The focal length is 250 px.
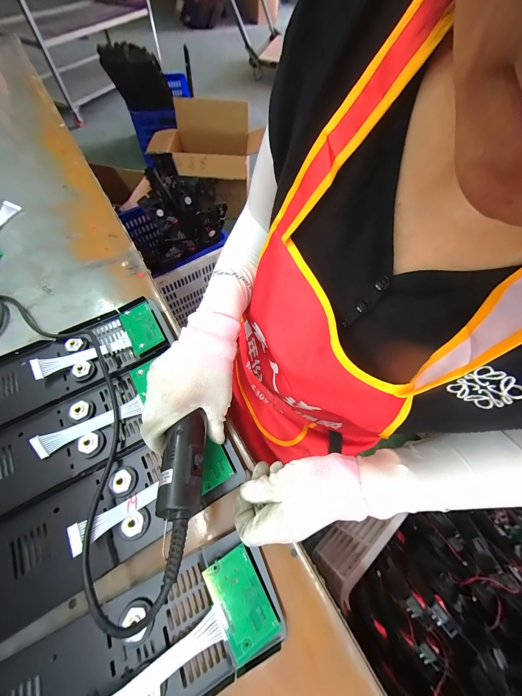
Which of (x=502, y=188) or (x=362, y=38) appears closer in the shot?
(x=502, y=188)

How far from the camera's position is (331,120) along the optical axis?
16.4 cm

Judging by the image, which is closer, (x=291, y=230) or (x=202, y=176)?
(x=291, y=230)

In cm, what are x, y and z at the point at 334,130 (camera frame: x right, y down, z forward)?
(4.9, -14.5, 16.4)

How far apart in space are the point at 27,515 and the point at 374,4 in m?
0.490

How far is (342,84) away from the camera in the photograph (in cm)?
15.1

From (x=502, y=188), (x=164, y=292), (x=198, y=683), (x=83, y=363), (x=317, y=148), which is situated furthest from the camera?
(x=164, y=292)

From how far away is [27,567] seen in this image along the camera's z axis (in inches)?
9.48

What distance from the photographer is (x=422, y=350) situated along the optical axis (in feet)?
0.596

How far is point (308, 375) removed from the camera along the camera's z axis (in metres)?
0.227

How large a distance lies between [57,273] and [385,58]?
1.705ft

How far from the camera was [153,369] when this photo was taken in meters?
0.259

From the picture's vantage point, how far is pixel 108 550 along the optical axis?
0.824ft

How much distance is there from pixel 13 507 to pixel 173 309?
3.168 ft

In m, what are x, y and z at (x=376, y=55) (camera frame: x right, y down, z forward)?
(0.065, -0.164, 0.138)

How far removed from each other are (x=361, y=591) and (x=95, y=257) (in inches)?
35.71

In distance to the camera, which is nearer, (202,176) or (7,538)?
(7,538)

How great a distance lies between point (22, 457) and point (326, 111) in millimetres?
444

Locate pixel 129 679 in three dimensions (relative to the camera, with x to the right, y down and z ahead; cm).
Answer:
(-10.9, 27.5, 20.5)

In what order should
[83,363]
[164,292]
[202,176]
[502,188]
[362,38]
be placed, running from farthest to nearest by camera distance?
[202,176], [164,292], [83,363], [362,38], [502,188]

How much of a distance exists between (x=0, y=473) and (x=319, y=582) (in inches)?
14.46

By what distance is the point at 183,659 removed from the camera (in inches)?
8.34

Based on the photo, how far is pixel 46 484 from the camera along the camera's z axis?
0.274m
